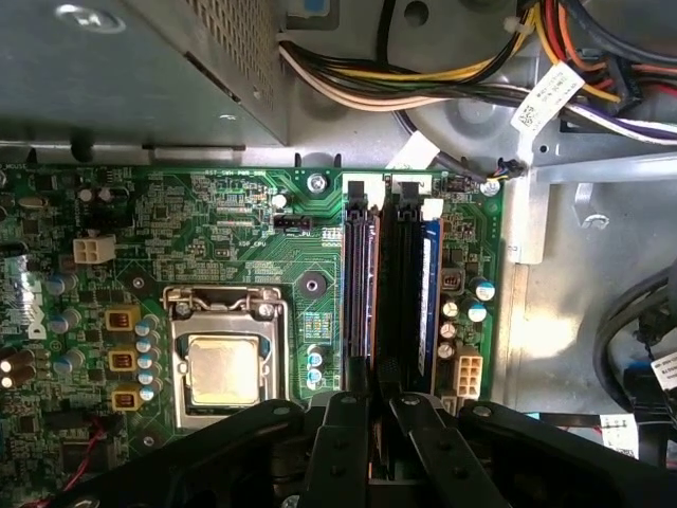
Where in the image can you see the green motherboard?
<244, 232>
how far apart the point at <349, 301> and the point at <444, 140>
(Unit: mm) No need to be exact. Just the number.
81
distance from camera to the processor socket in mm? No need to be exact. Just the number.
181
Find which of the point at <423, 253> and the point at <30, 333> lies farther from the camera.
point at <30, 333>
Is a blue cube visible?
no
